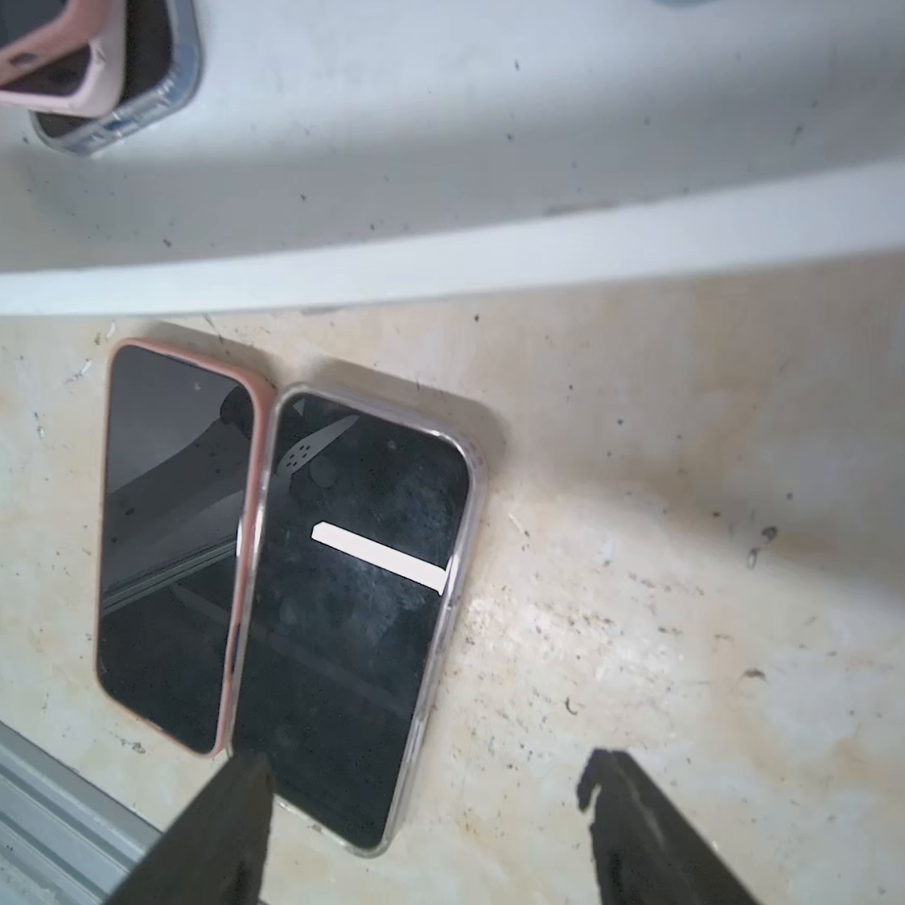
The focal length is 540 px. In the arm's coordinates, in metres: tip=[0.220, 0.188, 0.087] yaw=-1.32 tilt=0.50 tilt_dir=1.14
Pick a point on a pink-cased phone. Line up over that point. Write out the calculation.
Pink-cased phone: at (242, 376)
Spot straight below the gripper: (527, 592)
Gap right in the image ≈ -0.095 m
Gap up in the image ≈ 0.057 m
Image right, in the arm's axes = (cos(yaw), sin(yaw)) = (cos(-1.32), sin(-1.32)) = (0.248, -0.969)
Image up, in the arm's axes = (-sin(yaw), cos(yaw)) = (0.969, 0.248)
Move = gap right * image right + gap up * image up = -0.095 * (0.248, -0.969) + 0.057 * (0.969, 0.248) = (0.032, 0.106) m
Goal = tip + move = (0.220, 0.188) + (0.032, 0.106) = (0.252, 0.294) m
Length of the move = sqrt(0.032^2 + 0.106^2) = 0.111 m
Lined up to begin with (within 0.02 m)? 0.111 >= 0.02, so no
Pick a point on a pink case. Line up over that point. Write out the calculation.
Pink case: at (97, 95)
Spot straight below the gripper: (527, 592)
Gap right in the image ≈ -0.138 m
Gap up in the image ≈ 0.140 m
Image right, in the arm's axes = (cos(yaw), sin(yaw)) = (cos(-1.32), sin(-1.32)) = (0.248, -0.969)
Image up, in the arm's axes = (-sin(yaw), cos(yaw)) = (0.969, 0.248)
Move = gap right * image right + gap up * image up = -0.138 * (0.248, -0.969) + 0.140 * (0.969, 0.248) = (0.101, 0.168) m
Goal = tip + move = (0.220, 0.188) + (0.101, 0.168) = (0.321, 0.356) m
Length of the move = sqrt(0.101^2 + 0.168^2) = 0.196 m
Lined up to begin with (within 0.02 m)? 0.196 >= 0.02, so no
